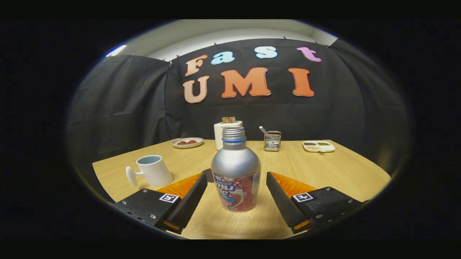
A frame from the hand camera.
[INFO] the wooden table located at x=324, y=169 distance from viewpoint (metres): 0.287
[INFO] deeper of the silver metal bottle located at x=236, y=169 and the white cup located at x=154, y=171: white cup
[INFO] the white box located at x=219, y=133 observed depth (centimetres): 57.1
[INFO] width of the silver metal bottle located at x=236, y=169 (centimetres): 7.0
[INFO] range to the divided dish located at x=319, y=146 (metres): 0.492
